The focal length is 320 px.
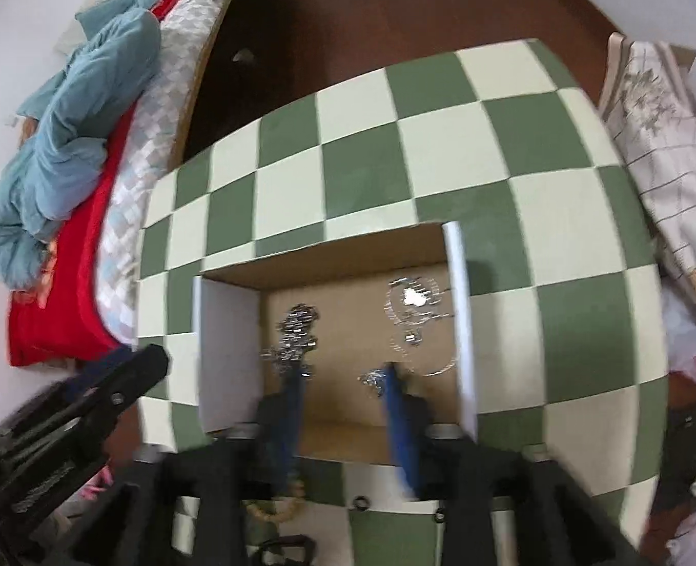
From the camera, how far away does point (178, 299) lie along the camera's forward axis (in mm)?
330

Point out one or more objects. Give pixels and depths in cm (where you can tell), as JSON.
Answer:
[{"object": "wooden bead bracelet", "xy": [273, 506]}, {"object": "open cardboard box", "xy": [230, 347], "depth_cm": 23.2}]

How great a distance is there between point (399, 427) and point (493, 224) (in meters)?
0.167

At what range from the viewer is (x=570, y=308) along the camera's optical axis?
0.173 meters

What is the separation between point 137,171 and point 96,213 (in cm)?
10.7

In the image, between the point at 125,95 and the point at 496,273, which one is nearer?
the point at 496,273

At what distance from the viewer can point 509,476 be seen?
62mm

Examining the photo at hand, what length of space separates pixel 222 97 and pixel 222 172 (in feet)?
3.680

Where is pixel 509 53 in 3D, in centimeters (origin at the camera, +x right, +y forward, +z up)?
(15.5, 21.2, 22.0)

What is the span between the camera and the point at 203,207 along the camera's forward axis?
335mm

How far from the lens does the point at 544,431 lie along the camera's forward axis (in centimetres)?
16.5

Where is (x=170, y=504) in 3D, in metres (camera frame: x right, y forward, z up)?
(-0.046, 0.057, -0.057)

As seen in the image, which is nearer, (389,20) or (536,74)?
(536,74)

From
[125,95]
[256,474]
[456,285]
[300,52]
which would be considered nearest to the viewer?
[256,474]

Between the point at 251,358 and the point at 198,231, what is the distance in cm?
17.3

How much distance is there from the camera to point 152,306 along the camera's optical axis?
0.352 meters

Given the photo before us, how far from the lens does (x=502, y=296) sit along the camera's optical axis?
194 millimetres

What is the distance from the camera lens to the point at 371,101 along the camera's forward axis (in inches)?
10.36
